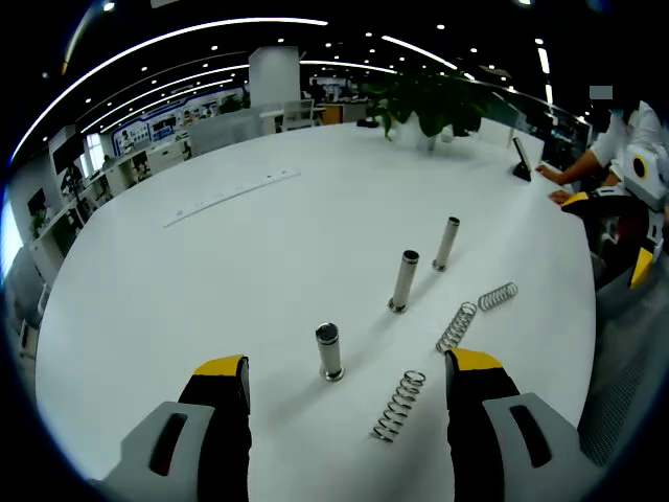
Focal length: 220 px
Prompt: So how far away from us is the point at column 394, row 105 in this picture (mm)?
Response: 547 millimeters

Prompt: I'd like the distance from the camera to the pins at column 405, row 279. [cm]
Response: 15.7 centimeters

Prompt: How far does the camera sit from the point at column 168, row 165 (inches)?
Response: 66.6 inches

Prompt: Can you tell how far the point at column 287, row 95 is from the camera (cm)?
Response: 437.1 centimeters

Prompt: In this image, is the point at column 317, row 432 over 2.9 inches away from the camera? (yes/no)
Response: yes

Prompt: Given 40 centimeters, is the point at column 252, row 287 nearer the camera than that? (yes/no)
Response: yes

